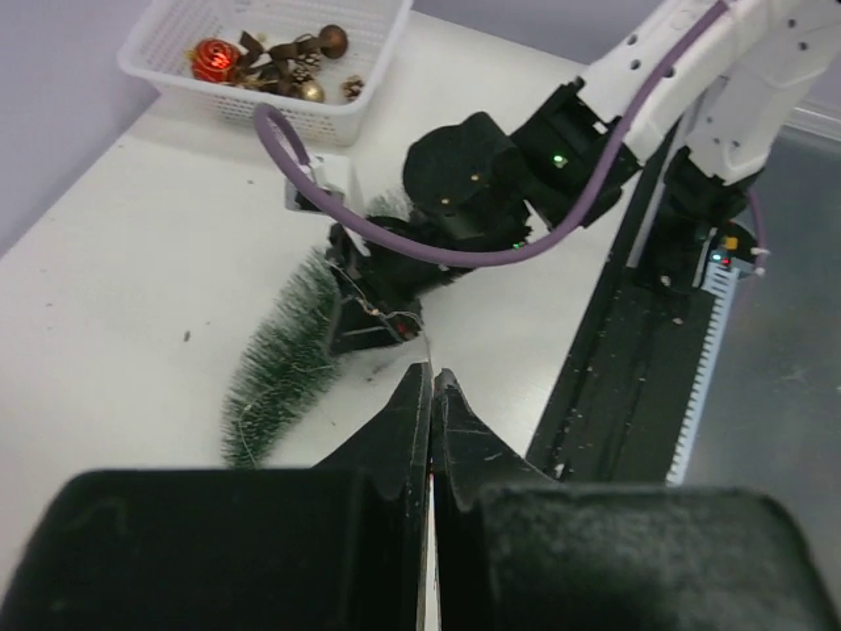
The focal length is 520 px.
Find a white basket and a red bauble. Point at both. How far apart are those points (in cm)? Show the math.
White basket: pixel (171, 26), depth ≈ 73.3 cm
Red bauble: pixel (214, 58), depth ≈ 71.0 cm
Offset in the image plane ≈ 9.2 cm
Depth offset = 73.3 - 71.0 = 2.3 cm
Distance = √(offset in the image plane² + depth offset²) = √(9.2² + 2.3²) = 9.5 cm
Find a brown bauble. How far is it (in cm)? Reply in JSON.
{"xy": [334, 38], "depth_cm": 76.5}
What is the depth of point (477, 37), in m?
0.831
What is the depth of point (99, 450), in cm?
55.3
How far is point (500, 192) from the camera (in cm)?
32.6
